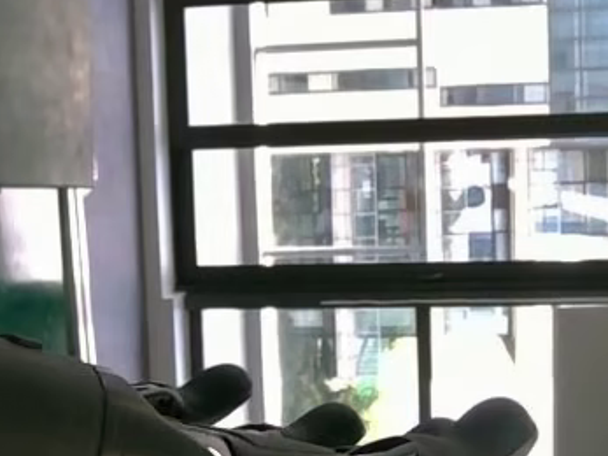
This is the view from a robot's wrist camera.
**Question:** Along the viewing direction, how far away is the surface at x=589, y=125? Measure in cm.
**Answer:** 183.6 centimeters

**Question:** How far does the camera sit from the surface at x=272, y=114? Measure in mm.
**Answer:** 2008 millimeters

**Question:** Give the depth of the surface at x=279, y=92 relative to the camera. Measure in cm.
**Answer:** 199.9 centimeters

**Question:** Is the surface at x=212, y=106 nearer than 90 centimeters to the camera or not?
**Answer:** no

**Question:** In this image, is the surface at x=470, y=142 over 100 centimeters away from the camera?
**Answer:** yes

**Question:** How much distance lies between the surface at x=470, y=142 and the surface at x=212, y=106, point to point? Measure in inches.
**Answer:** 27.0 inches

